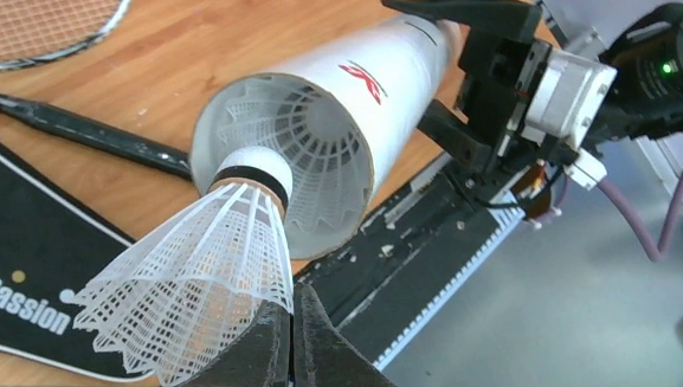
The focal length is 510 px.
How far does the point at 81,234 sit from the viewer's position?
396 mm

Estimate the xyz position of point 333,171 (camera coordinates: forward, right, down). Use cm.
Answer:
(19.3, -0.4, -0.8)

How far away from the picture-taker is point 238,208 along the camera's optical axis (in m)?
0.14

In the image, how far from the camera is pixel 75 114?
1.382ft

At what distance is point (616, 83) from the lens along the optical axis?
14.81 inches

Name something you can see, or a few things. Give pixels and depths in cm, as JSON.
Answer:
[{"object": "lattice-skirted shuttlecock", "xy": [193, 283], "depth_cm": 13.3}, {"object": "smooth tube", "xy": [378, 95], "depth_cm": 18.8}]

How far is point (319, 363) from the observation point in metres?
0.09

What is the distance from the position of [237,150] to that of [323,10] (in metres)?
0.48

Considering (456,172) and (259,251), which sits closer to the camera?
(259,251)

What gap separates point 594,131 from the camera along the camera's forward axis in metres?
0.42

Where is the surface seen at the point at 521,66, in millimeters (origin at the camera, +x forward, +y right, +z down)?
(387, 128, -90)

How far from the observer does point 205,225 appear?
133mm

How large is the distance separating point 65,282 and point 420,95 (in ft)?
1.00

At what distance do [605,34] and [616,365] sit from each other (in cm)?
49.5

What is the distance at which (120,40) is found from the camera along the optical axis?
18.73 inches

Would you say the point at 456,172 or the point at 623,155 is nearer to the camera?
the point at 456,172

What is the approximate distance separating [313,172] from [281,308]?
8.6 centimetres

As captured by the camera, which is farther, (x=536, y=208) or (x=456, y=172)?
(x=536, y=208)
